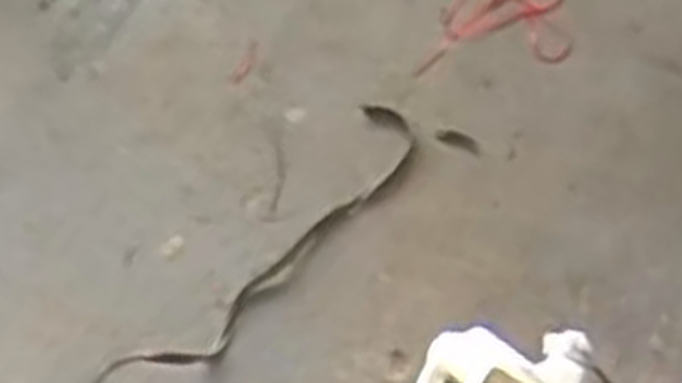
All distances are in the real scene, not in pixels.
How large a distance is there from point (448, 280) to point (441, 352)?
0.14m

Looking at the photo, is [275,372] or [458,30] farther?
[458,30]

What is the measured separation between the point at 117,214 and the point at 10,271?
14.6 centimetres

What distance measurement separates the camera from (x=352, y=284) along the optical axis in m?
1.62

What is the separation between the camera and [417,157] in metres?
1.73

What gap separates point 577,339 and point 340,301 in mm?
288

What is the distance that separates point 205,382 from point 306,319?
0.450 ft

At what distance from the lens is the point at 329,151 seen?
1.71 metres

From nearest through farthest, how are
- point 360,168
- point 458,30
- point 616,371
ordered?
point 616,371
point 360,168
point 458,30

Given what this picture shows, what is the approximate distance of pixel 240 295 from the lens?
161.0 cm

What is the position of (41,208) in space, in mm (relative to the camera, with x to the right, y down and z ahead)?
(-365, 22, 1727)

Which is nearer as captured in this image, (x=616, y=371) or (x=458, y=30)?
(x=616, y=371)

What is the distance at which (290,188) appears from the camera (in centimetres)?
170.0

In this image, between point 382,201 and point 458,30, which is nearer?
point 382,201

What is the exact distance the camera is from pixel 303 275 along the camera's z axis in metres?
1.63

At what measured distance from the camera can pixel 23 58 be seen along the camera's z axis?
1881 millimetres

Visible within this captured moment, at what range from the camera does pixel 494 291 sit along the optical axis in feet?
5.33

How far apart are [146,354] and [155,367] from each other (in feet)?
0.07

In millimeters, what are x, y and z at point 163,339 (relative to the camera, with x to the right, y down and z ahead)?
(-201, 169, 1585)

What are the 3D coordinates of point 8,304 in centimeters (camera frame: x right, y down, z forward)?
(-38.2, 13.1, 162.8)

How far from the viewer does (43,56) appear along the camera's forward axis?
6.170 ft

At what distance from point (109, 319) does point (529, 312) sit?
19.18 inches

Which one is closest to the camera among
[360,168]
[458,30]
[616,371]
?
[616,371]
